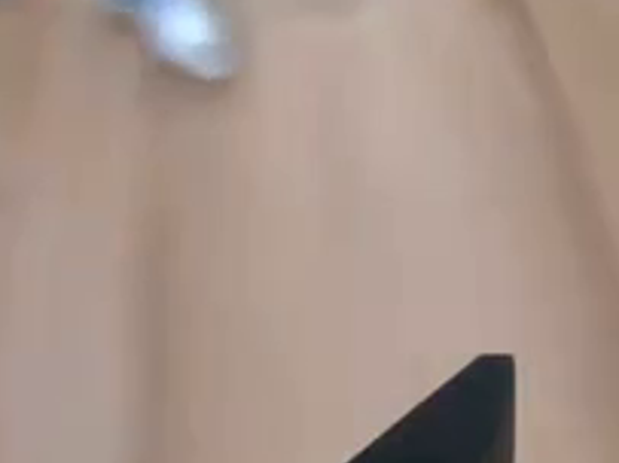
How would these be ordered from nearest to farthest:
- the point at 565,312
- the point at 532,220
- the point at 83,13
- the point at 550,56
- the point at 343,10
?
the point at 565,312 → the point at 532,220 → the point at 550,56 → the point at 343,10 → the point at 83,13

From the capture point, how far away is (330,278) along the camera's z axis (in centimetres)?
28.2

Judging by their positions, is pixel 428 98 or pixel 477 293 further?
pixel 428 98

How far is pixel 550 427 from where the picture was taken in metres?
0.224

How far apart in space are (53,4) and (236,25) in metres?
0.102

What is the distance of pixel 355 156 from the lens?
30.7cm

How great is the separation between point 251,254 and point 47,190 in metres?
0.095

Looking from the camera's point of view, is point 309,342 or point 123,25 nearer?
point 309,342

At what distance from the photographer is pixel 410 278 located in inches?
10.62

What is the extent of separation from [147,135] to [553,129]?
14.6 centimetres

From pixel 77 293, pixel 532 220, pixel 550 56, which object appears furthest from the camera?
pixel 77 293

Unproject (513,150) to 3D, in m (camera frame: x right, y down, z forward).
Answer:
(0.059, -0.023, 0.281)

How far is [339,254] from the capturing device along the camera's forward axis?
286 millimetres

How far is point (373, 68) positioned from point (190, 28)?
68 mm

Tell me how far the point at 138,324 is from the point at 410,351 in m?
0.088

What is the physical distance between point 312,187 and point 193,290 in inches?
1.81

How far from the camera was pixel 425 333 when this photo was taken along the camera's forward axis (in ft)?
0.840

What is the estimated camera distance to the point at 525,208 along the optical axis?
0.266 m

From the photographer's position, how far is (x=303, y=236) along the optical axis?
0.974 ft

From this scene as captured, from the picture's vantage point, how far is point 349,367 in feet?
0.857

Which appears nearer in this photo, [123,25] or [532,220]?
[532,220]

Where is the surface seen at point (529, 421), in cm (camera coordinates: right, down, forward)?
(5.1, 4.5, 22.7)

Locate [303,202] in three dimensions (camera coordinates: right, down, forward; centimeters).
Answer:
(0.0, -0.9, 30.6)
